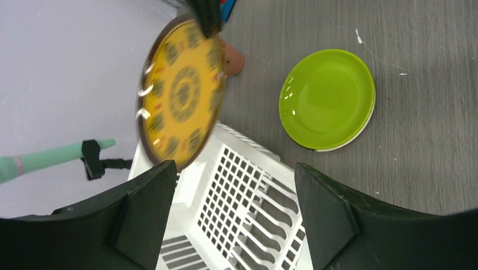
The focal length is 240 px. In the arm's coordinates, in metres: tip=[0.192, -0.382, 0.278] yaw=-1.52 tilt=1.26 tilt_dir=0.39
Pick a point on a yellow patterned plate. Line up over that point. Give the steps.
Yellow patterned plate: at (181, 84)
Spot straight below the gripper: (371, 181)
Offset right in the image ~ -0.090 m
Offset up in the image ~ 0.090 m
Image right, in the arm's axes = (cos(yaw), sin(yaw)) = (cos(-1.52), sin(-1.52)) = (0.051, -0.999)
Image up, in the arm's axes = (-sin(yaw), cos(yaw)) = (0.999, 0.051)
Move = offset right * image right + offset up * image up = -0.090 * (0.051, -0.999) + 0.090 * (0.999, 0.051) = (0.085, 0.094) m
Goal = tip + move = (0.192, -0.382) + (0.085, 0.094) = (0.277, -0.288) m
Distance to move = sqrt(0.085**2 + 0.094**2) = 0.127 m
Lined up to begin with (within 0.02 m)? 0.127 >= 0.02, so no
